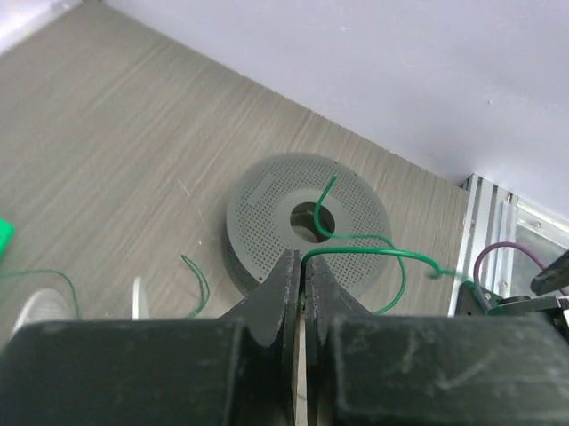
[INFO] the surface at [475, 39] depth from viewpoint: 48 centimeters
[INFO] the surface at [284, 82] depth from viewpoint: 63 centimeters
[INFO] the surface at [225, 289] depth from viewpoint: 45 centimeters
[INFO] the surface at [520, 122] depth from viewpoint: 54 centimeters
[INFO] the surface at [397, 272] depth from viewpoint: 52 centimeters
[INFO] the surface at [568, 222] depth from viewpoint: 63 centimeters
